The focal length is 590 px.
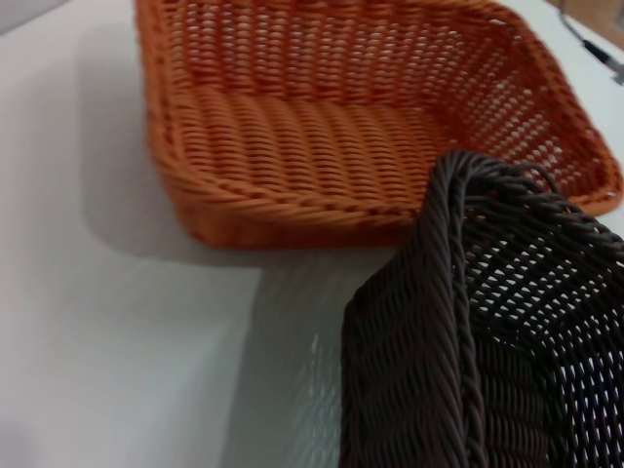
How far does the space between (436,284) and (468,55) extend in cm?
29.7

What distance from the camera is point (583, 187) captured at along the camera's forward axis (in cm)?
38.0

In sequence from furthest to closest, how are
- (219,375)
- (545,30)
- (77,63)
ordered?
(545,30) > (77,63) > (219,375)

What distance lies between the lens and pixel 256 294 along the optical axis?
34.7cm

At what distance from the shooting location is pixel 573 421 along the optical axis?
33.8 cm

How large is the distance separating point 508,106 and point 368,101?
10.5 cm

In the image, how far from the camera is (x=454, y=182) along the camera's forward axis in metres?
0.263

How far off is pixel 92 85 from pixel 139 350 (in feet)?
0.634

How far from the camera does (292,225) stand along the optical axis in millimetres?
285

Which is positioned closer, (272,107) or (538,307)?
(538,307)

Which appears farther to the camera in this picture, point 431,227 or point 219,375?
point 219,375

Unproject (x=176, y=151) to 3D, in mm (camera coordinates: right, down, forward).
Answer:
(-58, -38, 269)

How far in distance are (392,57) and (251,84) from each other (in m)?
0.111

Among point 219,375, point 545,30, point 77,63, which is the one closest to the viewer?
point 219,375

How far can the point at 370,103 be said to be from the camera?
0.472 meters

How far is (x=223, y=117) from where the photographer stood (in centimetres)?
40.5

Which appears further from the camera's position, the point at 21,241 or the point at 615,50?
the point at 615,50

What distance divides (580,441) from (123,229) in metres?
0.283

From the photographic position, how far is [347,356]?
299 millimetres

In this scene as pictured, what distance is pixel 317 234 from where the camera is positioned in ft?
1.047

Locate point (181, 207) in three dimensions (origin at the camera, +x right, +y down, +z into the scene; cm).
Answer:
(-6.2, -1.5, 29.6)

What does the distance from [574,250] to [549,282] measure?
28 mm

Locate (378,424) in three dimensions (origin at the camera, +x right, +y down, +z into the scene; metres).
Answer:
(0.030, 0.078, 0.248)
